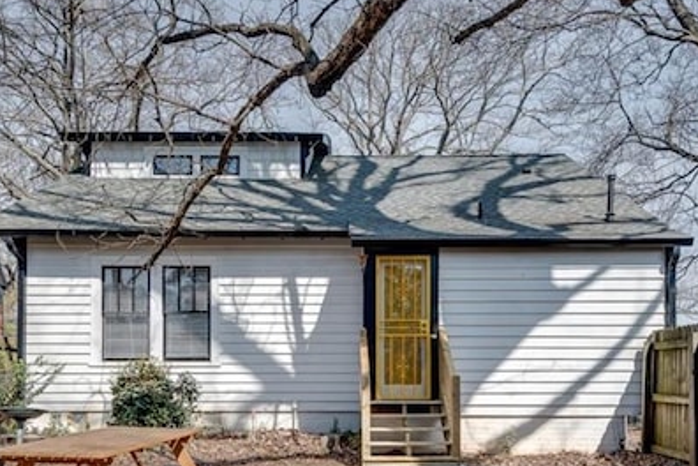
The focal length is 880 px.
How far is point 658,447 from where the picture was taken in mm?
11155

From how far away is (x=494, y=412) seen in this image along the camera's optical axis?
1209 cm

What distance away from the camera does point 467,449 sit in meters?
12.1

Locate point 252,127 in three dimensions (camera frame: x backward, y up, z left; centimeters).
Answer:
(-1346, 158, 145)

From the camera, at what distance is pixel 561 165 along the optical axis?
51.7ft

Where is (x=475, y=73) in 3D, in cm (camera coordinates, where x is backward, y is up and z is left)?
(-2602, 468, -371)

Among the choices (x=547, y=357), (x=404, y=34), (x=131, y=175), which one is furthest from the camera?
(x=404, y=34)

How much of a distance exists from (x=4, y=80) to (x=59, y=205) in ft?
27.2

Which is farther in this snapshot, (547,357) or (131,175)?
(131,175)

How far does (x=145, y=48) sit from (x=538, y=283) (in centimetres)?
604

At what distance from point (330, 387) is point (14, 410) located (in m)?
4.58

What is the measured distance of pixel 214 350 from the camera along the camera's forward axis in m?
12.7

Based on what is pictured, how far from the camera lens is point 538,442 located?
1207cm

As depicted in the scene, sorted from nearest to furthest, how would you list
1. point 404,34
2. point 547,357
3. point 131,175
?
1. point 547,357
2. point 131,175
3. point 404,34

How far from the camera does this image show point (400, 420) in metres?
11.7

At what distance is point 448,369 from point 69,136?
8.48m

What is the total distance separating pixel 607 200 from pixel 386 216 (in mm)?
3383

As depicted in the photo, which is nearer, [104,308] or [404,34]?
[104,308]

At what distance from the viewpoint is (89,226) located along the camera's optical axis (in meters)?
12.7

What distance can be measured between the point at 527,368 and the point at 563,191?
3.59 meters

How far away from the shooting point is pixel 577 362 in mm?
12085

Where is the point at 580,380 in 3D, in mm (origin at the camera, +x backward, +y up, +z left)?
(-12090, -2044, -3219)

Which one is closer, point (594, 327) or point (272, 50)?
point (594, 327)
